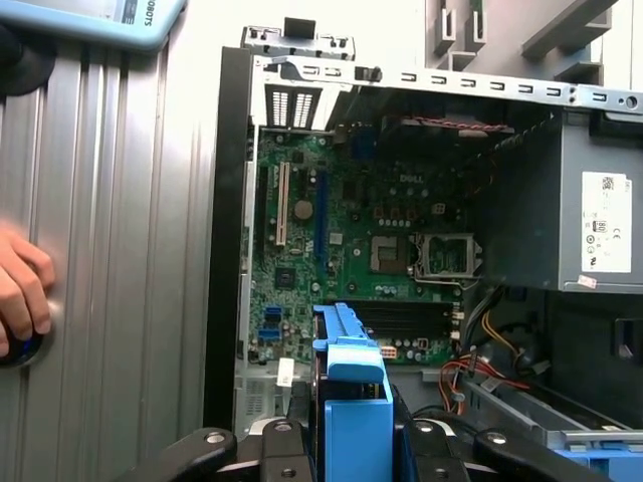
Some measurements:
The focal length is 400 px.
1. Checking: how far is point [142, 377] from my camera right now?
~418 mm
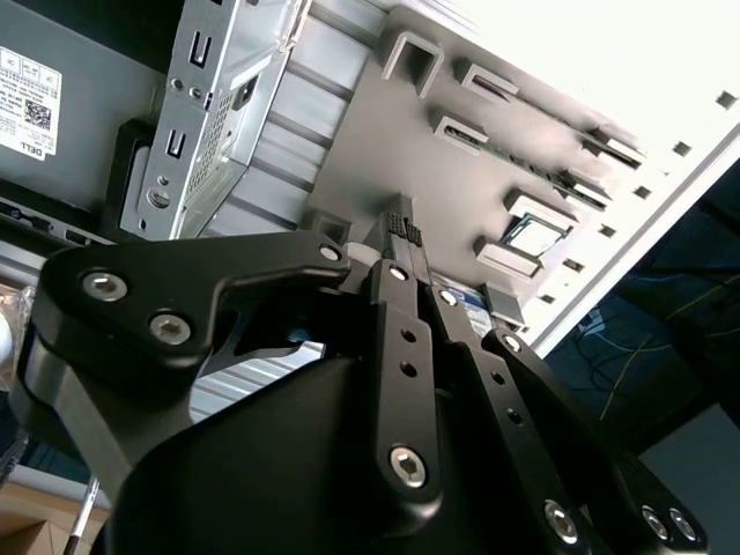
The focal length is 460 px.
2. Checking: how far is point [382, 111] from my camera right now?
~331 mm
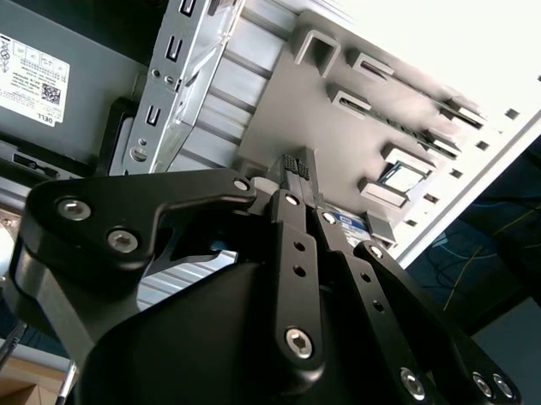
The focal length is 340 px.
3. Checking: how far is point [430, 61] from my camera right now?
~319 mm
